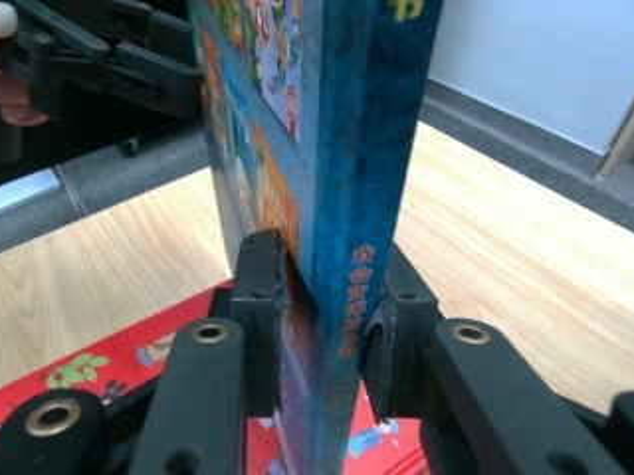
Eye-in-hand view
- How far away does point (539, 62) sit from the point where this was shot? Give it in cm. Just the number.
= 141.6
- Using depth, how far is point (539, 62) from point (627, 379)? Give it in cm. Just the number.
= 137.8
- Point (302, 38) is how far from the camera? Give it in cm. Just the number.
= 6.1
- Say how far point (169, 212) is from point (131, 240). Give it in cm. Just the number.
= 4.8
- Of point (131, 240) and point (365, 189), which sits deeper in the scene?
= point (131, 240)
- point (397, 163) vs point (627, 379), which is further away
= point (627, 379)
